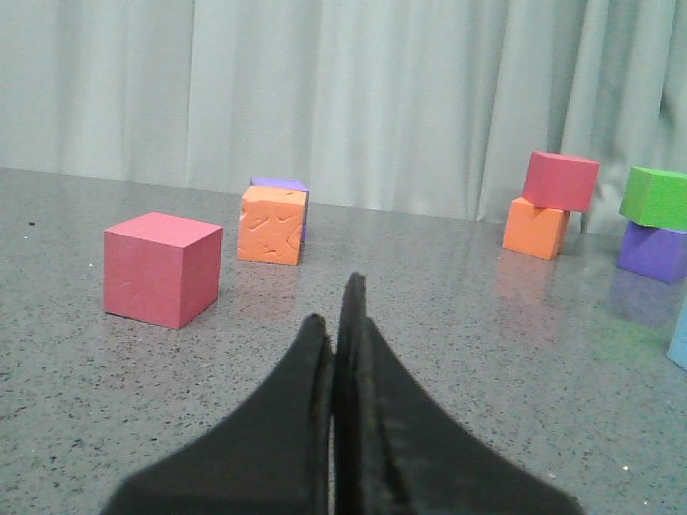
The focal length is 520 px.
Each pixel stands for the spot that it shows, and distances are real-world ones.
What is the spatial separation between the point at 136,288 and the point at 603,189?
70.5 cm

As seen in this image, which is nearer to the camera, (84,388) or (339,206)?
(84,388)

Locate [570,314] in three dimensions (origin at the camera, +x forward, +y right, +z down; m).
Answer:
(0.478, 0.204, 0.073)

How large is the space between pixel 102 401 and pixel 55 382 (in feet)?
0.109

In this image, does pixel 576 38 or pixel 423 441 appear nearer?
pixel 423 441

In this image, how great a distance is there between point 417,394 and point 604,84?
31.94 inches

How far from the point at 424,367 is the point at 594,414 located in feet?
0.346

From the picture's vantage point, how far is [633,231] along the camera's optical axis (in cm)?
62.7

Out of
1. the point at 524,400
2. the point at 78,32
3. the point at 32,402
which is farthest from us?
the point at 78,32

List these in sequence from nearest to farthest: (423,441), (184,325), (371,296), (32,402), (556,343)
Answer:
(423,441) < (32,402) < (184,325) < (556,343) < (371,296)

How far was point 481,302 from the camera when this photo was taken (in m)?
0.484

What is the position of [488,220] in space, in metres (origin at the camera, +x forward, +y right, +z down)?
(0.808, 0.222, -0.020)

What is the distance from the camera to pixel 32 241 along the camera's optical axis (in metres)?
0.498

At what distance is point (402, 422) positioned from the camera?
2.99 inches

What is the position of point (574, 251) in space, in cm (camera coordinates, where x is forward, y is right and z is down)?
(69.7, 30.3, 2.3)

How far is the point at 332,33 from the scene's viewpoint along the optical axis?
73.6 centimetres

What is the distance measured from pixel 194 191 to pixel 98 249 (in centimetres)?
28.3

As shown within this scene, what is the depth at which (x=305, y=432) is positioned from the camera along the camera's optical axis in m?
0.072

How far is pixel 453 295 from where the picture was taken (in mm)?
491

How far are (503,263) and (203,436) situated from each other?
22.58 inches

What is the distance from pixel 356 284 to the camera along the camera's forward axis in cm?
13.3

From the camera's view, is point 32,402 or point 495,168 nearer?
point 32,402

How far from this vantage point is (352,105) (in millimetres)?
762
